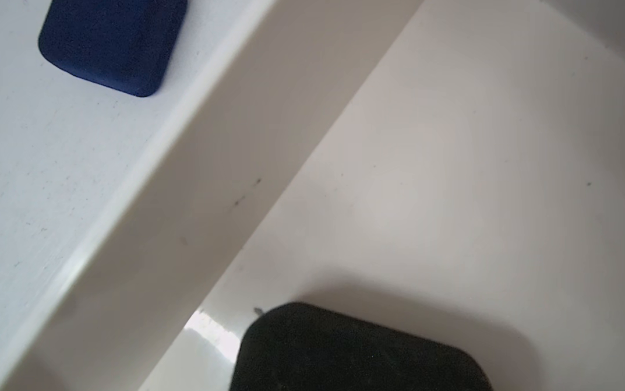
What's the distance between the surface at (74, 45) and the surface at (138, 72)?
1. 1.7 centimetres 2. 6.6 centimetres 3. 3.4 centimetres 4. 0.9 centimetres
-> 3
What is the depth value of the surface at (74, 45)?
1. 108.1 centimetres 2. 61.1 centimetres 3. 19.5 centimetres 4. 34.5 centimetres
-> 3
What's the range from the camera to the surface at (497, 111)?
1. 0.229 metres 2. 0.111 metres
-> 2
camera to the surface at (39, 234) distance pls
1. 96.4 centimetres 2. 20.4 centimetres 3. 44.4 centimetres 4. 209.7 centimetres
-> 2
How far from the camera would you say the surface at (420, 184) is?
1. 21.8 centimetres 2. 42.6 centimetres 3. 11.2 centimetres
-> 3
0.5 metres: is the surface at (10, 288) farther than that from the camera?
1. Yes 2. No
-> 2
